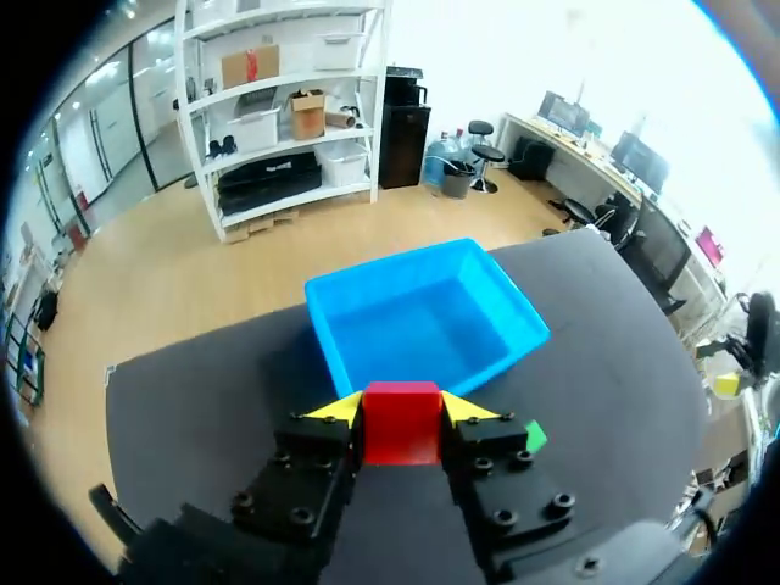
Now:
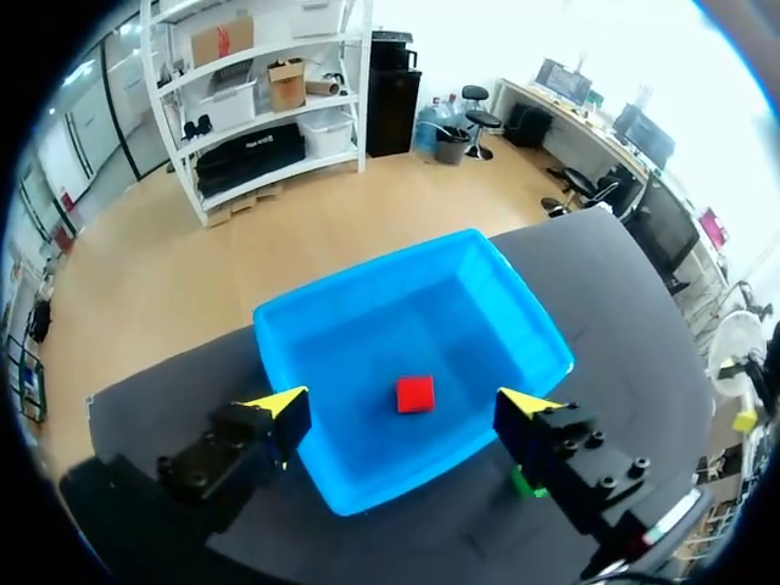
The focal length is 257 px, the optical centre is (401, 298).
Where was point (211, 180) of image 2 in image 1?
[231, 199]
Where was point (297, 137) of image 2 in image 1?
[315, 165]
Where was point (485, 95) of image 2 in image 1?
[490, 130]
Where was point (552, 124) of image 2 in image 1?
[554, 157]
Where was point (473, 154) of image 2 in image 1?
[478, 187]
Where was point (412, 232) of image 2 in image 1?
hidden
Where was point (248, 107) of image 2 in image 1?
[271, 133]
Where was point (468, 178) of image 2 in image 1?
[473, 210]
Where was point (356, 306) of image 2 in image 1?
[379, 292]
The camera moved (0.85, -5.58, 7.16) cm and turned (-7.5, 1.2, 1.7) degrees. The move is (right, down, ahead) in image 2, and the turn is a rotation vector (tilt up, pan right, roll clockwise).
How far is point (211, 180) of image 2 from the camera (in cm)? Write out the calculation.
Same point in image 1: (231, 199)
Lens distortion: too large to triangulate
Depth ≈ 106.9 cm
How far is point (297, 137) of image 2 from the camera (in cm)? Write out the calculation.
Same point in image 1: (315, 165)
Lens distortion: too large to triangulate
Depth ≈ 127.2 cm
